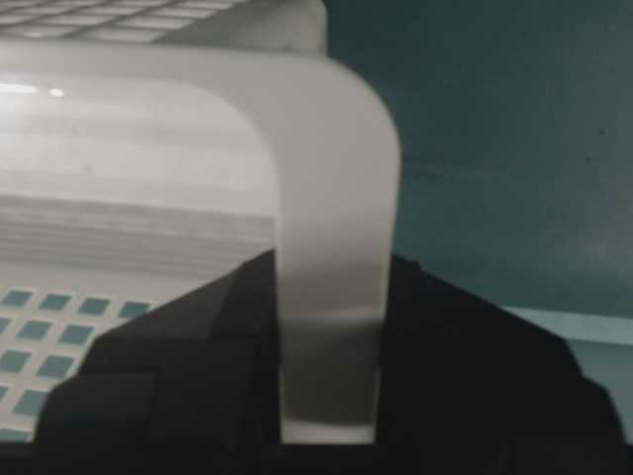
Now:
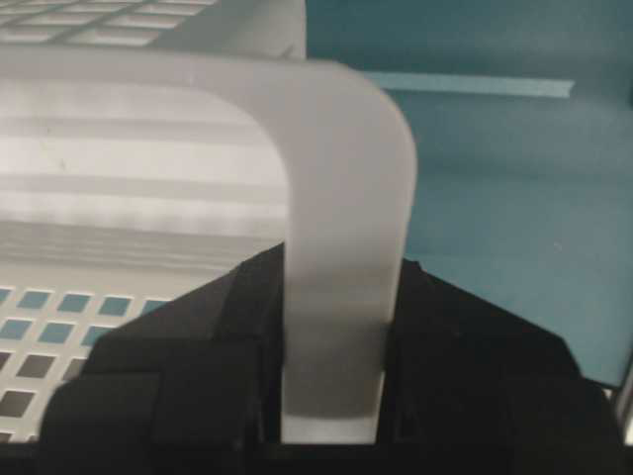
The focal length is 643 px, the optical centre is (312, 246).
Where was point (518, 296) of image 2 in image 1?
out of view
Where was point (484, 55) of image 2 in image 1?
out of view
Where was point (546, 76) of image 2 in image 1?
out of view
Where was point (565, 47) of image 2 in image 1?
out of view
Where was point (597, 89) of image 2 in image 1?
out of view
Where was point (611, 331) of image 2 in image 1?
out of view
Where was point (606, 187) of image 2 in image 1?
out of view
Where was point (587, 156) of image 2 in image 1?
out of view
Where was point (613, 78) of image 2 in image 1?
out of view
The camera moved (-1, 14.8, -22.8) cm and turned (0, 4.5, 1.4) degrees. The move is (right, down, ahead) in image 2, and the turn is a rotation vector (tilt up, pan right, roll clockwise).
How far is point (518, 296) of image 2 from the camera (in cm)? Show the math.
Same point in image 1: out of view, so can't triangulate
Estimated depth ≈ 56.4 cm
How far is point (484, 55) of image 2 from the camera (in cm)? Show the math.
Same point in image 1: out of view, so can't triangulate
Estimated depth ≈ 46.2 cm
